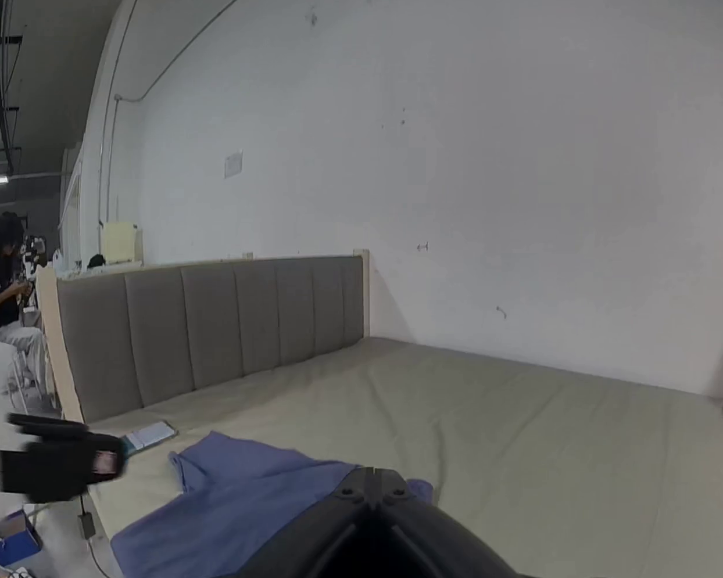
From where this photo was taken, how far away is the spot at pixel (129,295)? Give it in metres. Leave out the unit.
0.68

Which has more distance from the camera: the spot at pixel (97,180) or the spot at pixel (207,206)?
spot at pixel (97,180)

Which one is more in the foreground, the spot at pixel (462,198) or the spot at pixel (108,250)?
spot at pixel (462,198)

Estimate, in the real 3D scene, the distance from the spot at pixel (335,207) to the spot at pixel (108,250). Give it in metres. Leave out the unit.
3.12

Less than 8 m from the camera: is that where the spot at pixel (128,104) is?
Yes

